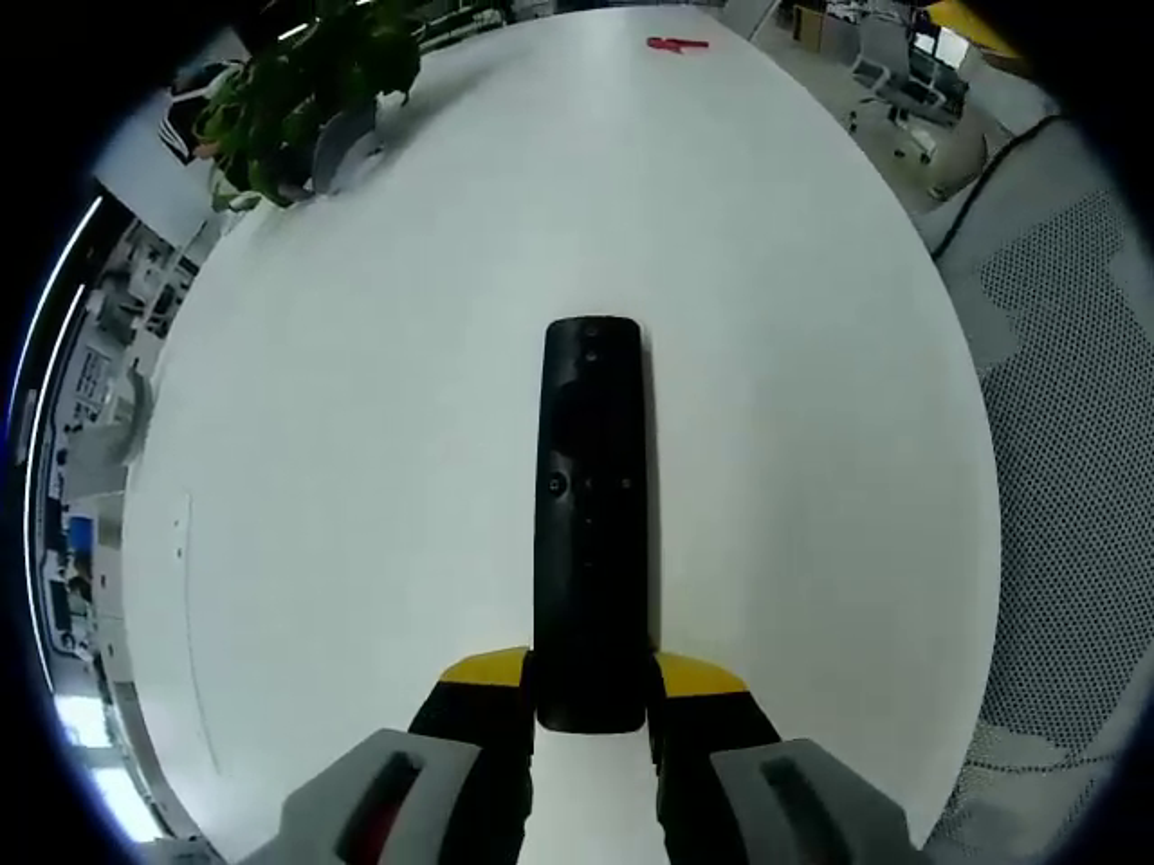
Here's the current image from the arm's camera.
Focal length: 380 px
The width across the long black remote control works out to 4 centimetres.
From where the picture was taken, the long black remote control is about 12 centimetres away.
